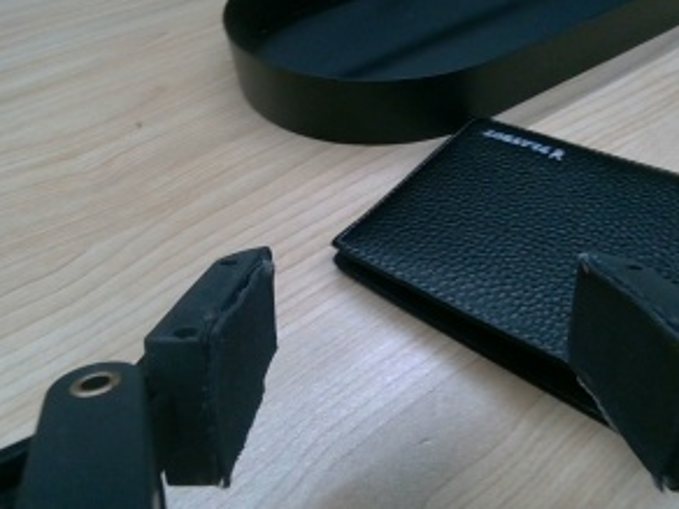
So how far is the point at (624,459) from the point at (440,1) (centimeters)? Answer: Best guess: 27.4 centimeters.
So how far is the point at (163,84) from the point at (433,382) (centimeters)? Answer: Best guess: 21.1 centimeters.
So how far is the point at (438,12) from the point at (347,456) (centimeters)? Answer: Best guess: 26.0 centimeters.
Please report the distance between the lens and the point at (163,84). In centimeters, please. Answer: 26.6 centimeters.
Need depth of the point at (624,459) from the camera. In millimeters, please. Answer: It's 122 millimeters away.
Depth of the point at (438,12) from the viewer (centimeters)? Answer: The camera is 29.3 centimeters from the point at (438,12).
